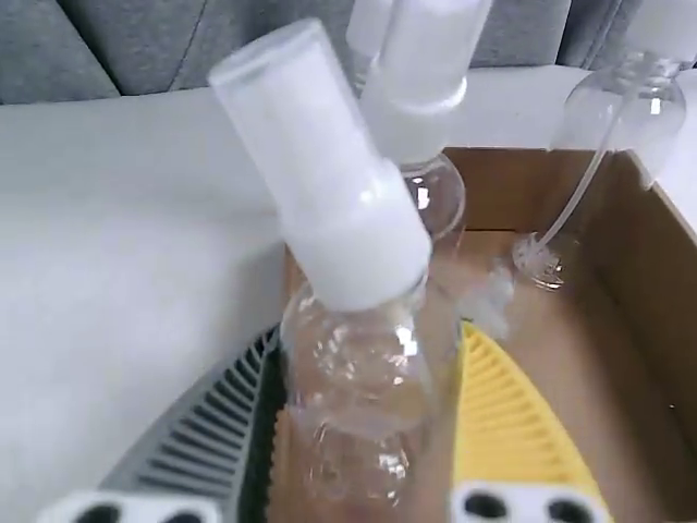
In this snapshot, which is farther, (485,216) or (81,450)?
(485,216)

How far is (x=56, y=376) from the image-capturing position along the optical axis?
21.3 cm

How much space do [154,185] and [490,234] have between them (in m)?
0.21

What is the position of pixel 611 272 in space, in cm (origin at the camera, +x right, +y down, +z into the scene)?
(12.6, 0.5, 23.9)

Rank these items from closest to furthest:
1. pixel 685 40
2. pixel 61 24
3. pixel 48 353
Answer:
pixel 685 40 → pixel 48 353 → pixel 61 24

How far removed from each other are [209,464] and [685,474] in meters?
0.18

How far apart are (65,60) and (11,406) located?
0.827ft

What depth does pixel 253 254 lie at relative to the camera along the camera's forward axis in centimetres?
27.0

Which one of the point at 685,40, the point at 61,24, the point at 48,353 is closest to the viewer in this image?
the point at 685,40

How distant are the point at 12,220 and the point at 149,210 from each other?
79 millimetres

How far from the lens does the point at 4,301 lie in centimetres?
24.5

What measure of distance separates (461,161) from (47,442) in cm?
21.7

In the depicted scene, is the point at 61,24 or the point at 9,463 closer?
the point at 9,463

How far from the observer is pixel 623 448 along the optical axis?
0.629 ft

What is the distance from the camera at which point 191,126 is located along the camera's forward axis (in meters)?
0.36

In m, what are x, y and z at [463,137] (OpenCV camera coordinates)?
(0.082, -0.091, 0.356)

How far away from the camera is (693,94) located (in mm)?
405

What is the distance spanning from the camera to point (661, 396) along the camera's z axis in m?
0.21

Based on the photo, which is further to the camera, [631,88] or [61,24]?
[61,24]

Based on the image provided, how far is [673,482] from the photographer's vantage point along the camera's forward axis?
181mm

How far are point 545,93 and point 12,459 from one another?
1.366ft

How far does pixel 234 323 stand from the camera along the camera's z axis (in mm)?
235

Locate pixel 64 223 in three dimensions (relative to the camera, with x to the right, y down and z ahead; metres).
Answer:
(-0.167, -0.023, 0.288)
